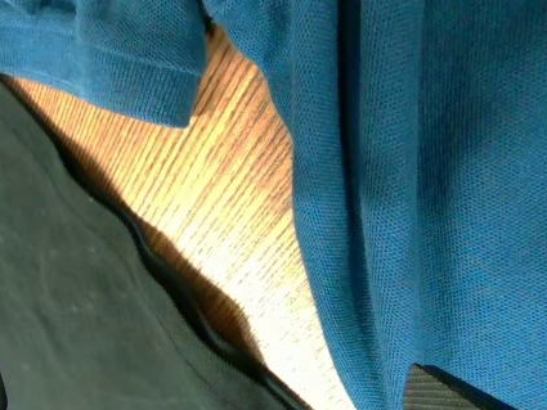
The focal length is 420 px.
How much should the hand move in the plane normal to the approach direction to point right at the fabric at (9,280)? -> 0.115 m left and 0.051 m down.
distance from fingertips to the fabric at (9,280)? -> 0.178 m.
